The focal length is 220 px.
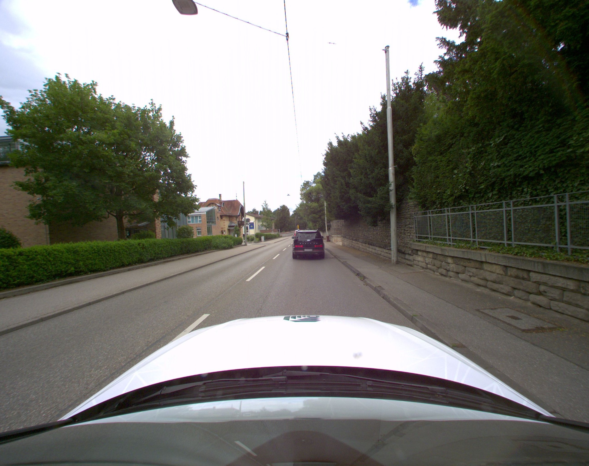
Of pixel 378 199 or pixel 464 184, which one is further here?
pixel 378 199

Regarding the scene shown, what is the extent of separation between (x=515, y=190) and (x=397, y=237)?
532 cm

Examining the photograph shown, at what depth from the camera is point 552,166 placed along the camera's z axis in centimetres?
355

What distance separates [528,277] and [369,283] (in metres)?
3.18

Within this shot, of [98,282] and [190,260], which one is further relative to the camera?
[190,260]

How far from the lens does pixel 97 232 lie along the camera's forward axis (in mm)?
17106

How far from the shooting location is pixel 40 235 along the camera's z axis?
45.8 ft

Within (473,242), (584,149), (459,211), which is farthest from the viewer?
(459,211)

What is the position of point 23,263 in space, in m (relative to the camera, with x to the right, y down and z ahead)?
(-8.70, 0.98, 6.97)

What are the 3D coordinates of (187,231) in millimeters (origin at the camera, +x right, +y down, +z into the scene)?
(-10018, 20, 19801)

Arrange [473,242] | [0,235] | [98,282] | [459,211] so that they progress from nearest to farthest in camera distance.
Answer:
1. [473,242]
2. [459,211]
3. [98,282]
4. [0,235]

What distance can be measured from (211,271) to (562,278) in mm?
10085

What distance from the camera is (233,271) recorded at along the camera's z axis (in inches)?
357

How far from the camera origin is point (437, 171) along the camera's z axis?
632cm

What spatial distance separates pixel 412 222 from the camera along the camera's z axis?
822 cm

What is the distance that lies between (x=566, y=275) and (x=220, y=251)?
20.8m

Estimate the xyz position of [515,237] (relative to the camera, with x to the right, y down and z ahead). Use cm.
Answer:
(429, 11, 434)

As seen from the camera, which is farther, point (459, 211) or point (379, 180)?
point (379, 180)

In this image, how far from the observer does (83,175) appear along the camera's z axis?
1410 centimetres

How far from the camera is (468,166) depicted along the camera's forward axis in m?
5.12

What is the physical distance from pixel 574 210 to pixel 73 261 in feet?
45.0

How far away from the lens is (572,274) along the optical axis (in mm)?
3128

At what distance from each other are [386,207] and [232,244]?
19.8 meters
